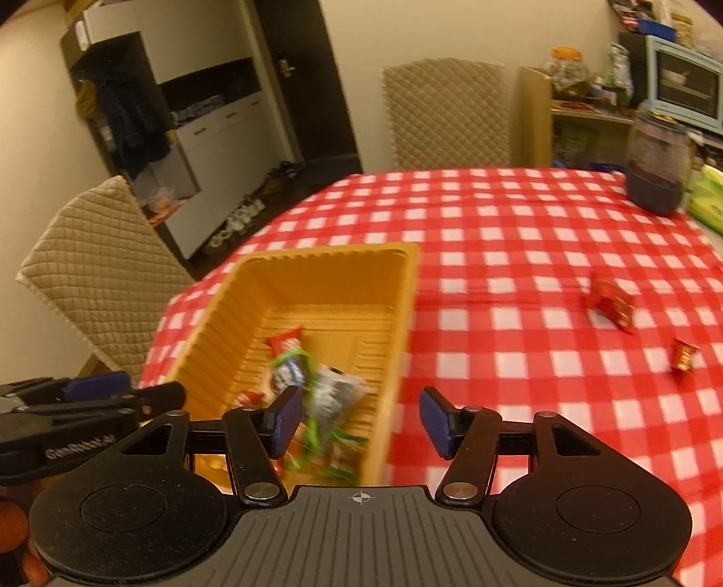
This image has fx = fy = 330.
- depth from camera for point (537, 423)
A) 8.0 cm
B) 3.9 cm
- A
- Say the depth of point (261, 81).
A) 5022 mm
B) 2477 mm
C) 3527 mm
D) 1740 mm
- B
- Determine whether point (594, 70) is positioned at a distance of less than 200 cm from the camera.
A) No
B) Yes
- B
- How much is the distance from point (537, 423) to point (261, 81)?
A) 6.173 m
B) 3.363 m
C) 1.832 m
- B
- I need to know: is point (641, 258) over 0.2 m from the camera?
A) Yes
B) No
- A
